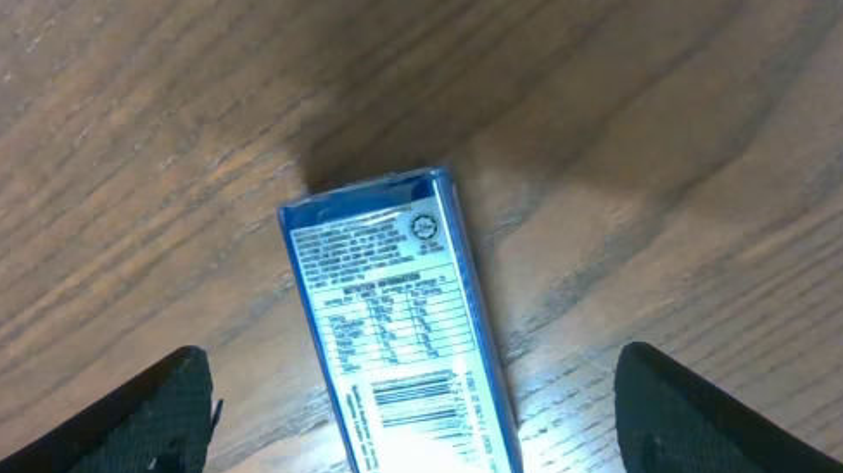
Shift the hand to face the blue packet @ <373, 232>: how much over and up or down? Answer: left: 0.3 inches, up: 0.5 inches
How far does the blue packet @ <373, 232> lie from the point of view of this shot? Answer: around 4.7 inches
